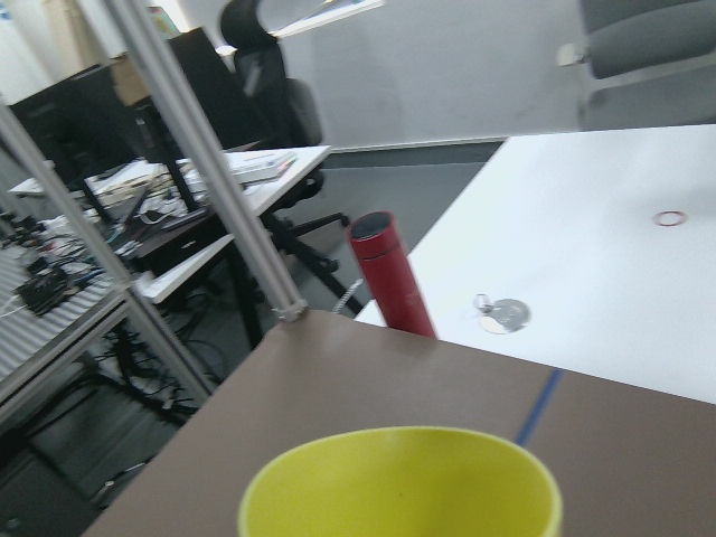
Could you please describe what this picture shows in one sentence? It shows a tilted view of an office or lab workspace, with a rounded yellow object in the foreground, a brown surface, a white table with a red cylindrical bottle by its edge, and desks with monitors and cables in the background.
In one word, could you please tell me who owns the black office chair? Unknown
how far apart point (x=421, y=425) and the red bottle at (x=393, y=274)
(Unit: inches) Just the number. 7.0
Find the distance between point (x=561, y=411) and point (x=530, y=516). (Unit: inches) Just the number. 15.6
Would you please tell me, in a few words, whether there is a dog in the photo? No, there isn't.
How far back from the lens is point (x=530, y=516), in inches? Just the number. 5.2
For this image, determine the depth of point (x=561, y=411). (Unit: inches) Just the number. 19.4
